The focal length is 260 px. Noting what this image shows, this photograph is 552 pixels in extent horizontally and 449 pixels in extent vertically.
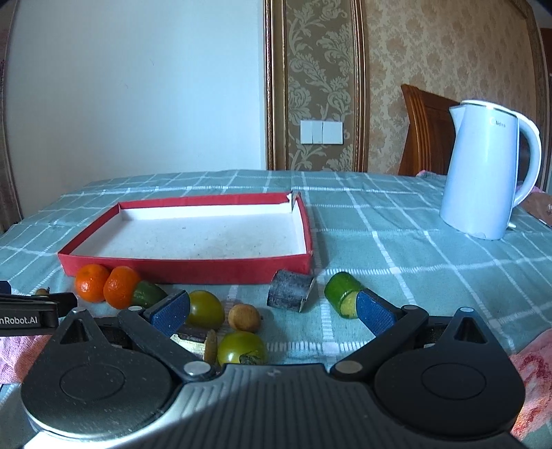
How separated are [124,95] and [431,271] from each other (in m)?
1.07

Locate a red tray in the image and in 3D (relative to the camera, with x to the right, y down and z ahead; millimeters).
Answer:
(186, 269), at (-85, 39, 242)

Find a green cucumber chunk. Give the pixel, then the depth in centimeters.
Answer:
(343, 294), 20.4 centimeters

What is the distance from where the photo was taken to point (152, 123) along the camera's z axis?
0.84m

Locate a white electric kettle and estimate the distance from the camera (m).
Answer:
(488,173), 0.305 m

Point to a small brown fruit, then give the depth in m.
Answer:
(244,318), 0.190 m

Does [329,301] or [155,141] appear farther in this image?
[155,141]

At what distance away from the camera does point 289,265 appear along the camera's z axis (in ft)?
0.80

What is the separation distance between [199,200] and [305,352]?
0.31 meters

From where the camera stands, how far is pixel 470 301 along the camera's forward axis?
209mm

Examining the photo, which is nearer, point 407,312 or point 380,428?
point 380,428

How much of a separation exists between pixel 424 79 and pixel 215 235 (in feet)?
4.11

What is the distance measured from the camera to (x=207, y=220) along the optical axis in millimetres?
394

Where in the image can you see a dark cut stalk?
[291, 294]

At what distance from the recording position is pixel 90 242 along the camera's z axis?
0.31 meters

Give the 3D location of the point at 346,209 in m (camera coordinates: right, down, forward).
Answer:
(0.127, -0.035, 0.441)

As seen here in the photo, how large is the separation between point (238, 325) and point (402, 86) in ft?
3.94

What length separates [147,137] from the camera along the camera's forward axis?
861 millimetres

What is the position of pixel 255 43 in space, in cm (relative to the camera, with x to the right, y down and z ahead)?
(-6.8, -71.2, 79.8)

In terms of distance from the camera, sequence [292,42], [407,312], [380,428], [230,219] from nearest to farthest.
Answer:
[380,428], [407,312], [230,219], [292,42]

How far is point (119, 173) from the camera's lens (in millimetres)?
885

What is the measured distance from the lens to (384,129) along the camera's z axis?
3.318 ft
